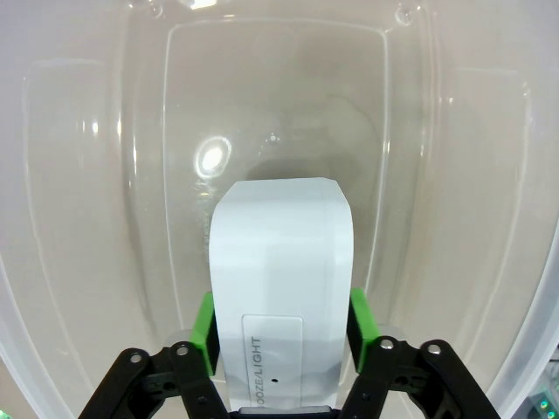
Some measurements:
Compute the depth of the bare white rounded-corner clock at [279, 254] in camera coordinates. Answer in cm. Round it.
9
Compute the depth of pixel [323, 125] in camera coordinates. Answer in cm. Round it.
16
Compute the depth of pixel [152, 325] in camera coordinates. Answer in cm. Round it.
20
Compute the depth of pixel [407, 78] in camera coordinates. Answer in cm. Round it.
14
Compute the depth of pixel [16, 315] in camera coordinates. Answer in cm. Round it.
21
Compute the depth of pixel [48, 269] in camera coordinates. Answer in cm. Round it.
19
